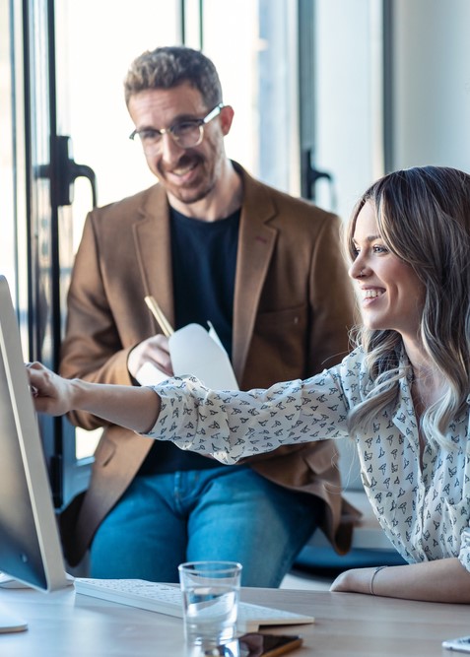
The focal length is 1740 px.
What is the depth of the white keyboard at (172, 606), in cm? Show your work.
Endpoints: (79, 578), (283, 626)
Physical span ≈ 22.3 cm
Span in pixels = sqrt((283 - 79)^2 + (626 - 578)^2) = 210 px
Depth = focal length * physical span / span in pixels = 1740 * 22.3 / 210 = 184.8 cm
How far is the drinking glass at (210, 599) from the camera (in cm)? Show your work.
Endpoints: (210, 561), (210, 645)
Physical span ≈ 8.3 cm
Span in pixels = 645 - 561 = 84 px
Depth = focal length * physical span / span in pixels = 1740 * 8.3 / 84 = 171.9 cm
